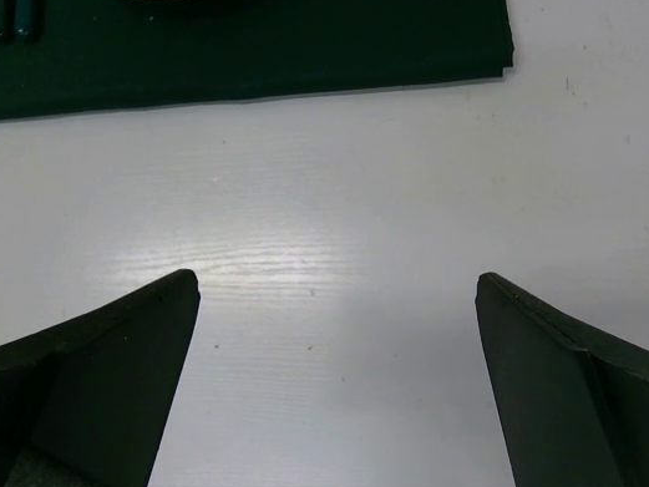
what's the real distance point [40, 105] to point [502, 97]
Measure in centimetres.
34.4 cm

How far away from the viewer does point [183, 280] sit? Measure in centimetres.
14.3 cm

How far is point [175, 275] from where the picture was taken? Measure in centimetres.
14.1 cm

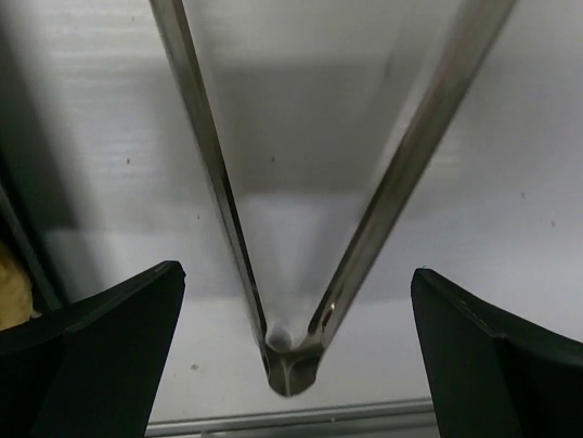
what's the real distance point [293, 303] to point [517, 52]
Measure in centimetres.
12.8 cm

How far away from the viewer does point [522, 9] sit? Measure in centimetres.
12.3 cm

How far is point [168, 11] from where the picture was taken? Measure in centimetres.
12.1 cm

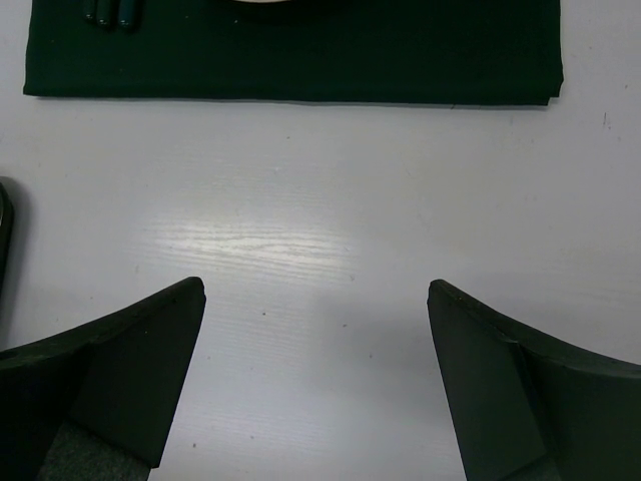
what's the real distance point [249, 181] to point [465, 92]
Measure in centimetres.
18.7 cm

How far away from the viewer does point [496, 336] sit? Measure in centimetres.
8.7 cm

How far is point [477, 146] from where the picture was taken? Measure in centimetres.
31.1 cm

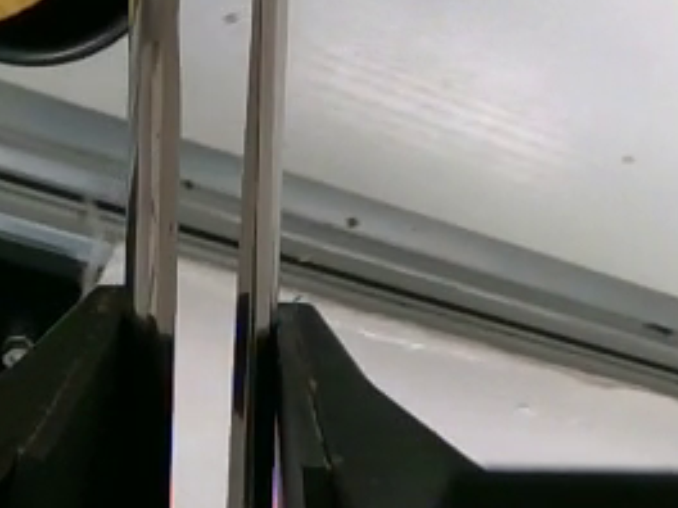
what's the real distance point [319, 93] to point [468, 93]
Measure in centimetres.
5.1 cm

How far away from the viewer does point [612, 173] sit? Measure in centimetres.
37.6 cm

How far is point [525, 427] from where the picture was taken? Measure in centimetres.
44.5 cm

